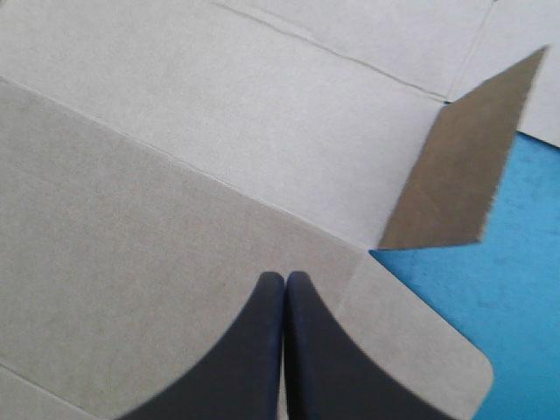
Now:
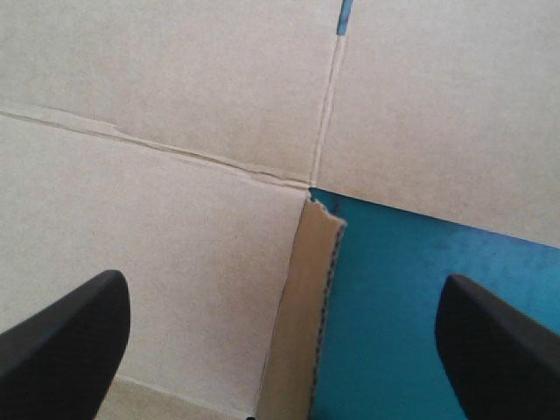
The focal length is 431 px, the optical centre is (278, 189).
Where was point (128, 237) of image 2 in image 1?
[295, 115]
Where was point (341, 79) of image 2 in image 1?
[485, 31]
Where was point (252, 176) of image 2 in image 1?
[404, 86]
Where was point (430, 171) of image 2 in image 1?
[533, 104]
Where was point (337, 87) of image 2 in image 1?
[481, 36]
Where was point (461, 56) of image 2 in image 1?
out of view
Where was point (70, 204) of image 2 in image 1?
[257, 83]
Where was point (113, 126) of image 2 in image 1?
[310, 33]
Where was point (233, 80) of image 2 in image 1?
[409, 18]
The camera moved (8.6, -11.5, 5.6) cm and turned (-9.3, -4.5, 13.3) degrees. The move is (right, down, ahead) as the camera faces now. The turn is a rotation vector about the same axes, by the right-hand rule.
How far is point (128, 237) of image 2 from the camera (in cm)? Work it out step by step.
Same point in image 1: (295, 115)
Lens distortion: small
Corrected for the turn = (295, 115) rotated by (9.3, 4.5, -13.3) degrees = (304, 34)
Parallax in y = 34 - 237 = -203 px
Pixels from centre = 34 - 189 = -155 px
Depth = (focal length × move down - pixels from centre × move ahead) / parallax = (431 × (-11.5) - (-155) × 5.6) / (-203) = (-4956.5 - (-868)) / (-203) = -4088.5 / (-203) = 20.1 cm
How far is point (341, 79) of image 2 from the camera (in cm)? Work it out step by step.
Same point in image 1: (485, 31)
Lens distortion: small
Corrected for the turn = (485, 31) rotated by (9.3, 4.5, -13.3) degrees = (492, -118)
Parallax in y = -118 - 79 = -197 px
Pixels from centre = -118 - 189 = -307 px
Depth = (focal length × move down - pixels from centre × move ahead) / parallax = (431 × (-11.5) - (-307) × 5.6) / (-197) = (-4956.5 - (-1719.2)) / (-197) = -3237.3 / (-197) = 16.4 cm
